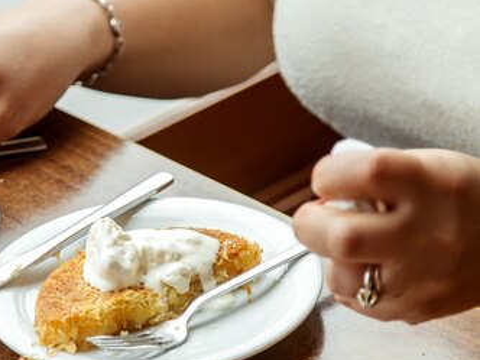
range to the table knife	44 inches
